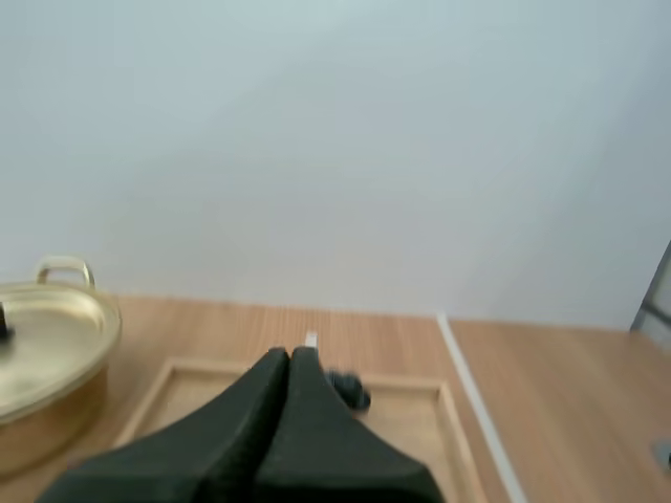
proximity winner point (608,33) vs point (98,351): point (98,351)
point (518,450) depth (from camera) (mm): 341
point (467,425) depth (mm): 361
Euclidean point (369,81)–point (518,450) (mm): 370
viewer distance to point (462,356) (mm): 455
camera range to point (445,103) (mm): 420
